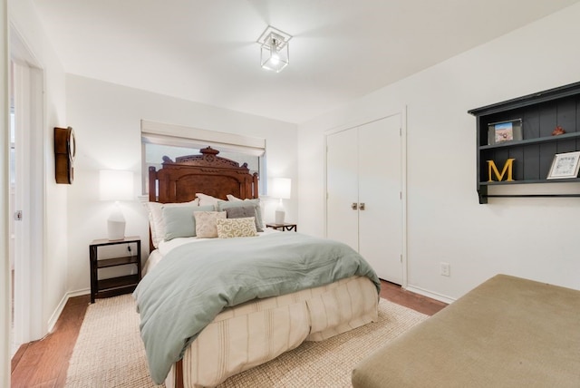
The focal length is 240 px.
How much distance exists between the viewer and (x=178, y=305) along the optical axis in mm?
1298

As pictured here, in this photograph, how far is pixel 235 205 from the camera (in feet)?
9.93

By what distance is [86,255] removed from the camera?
8.96ft

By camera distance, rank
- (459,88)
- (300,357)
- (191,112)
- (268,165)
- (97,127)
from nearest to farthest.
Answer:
(300,357) < (459,88) < (97,127) < (191,112) < (268,165)

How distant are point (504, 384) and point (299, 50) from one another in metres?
2.49

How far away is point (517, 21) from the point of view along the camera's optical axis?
6.29 feet

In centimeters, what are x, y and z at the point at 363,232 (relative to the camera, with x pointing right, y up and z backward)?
(100, -52, -331)

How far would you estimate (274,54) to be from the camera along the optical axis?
2.12 meters

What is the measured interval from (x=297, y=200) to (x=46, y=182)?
3272 mm

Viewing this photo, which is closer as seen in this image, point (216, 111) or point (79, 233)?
point (79, 233)

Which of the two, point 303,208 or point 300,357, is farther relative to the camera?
point 303,208

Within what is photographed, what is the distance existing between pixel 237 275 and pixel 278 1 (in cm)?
185

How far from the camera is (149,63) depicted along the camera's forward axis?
98.1 inches

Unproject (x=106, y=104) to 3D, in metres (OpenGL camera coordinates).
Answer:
(-2.14, 1.04, -2.84)

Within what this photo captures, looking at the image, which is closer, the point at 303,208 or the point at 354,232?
the point at 354,232

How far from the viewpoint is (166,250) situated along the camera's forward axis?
2320mm

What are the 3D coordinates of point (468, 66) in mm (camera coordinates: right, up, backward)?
(1690, 1202, -2301)

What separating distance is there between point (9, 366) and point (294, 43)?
2.80 metres

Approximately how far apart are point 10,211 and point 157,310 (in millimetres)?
914

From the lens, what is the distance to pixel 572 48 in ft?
5.84

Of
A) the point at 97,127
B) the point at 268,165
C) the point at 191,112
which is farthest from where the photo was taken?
the point at 268,165

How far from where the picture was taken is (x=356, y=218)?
11.2ft

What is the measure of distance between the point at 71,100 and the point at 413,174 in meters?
3.87
